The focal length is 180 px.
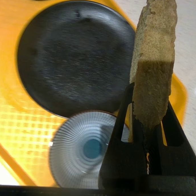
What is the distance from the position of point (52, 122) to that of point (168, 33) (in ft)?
0.837

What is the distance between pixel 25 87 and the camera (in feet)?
0.957

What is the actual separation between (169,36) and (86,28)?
259 millimetres

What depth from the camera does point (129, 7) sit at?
1.097ft

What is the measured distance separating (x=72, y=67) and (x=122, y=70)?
82mm

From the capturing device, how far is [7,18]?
1.054 feet

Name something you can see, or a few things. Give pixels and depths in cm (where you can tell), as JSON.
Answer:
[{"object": "bread", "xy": [155, 46]}, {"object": "black plate", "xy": [73, 57], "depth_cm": 30.8}, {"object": "blue-and-white striped bowl", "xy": [80, 149], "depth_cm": 29.0}]

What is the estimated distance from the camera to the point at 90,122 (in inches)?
10.73

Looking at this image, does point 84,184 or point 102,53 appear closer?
point 84,184

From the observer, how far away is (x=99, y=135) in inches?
11.49

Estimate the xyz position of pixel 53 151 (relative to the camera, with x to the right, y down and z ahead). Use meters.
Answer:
(-0.056, 0.069, 0.248)

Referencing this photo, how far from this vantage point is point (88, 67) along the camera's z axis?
306mm

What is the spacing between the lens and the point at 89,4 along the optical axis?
1.024ft

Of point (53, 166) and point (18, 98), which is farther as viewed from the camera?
point (18, 98)

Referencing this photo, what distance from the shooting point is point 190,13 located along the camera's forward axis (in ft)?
1.118

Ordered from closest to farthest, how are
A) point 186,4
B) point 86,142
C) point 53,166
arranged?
point 53,166 → point 86,142 → point 186,4

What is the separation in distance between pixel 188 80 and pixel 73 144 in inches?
9.29

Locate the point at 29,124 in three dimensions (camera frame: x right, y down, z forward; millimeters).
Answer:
(-103, 40, 298)
